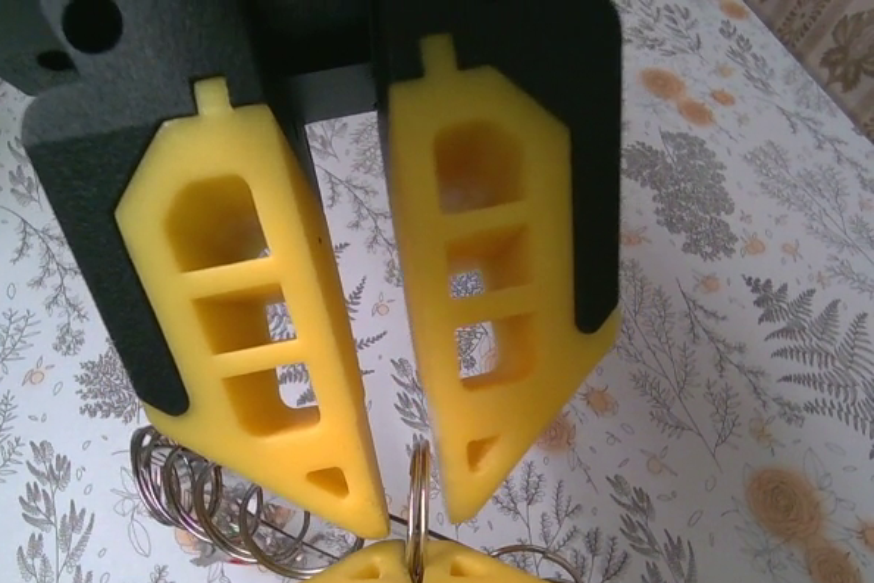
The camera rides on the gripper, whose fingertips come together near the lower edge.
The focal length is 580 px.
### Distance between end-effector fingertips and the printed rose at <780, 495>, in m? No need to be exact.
0.33 metres from the fingertips.

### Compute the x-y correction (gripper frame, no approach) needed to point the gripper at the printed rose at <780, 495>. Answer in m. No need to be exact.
It's 0.22 metres to the right and 0.15 metres down in the gripper's frame.

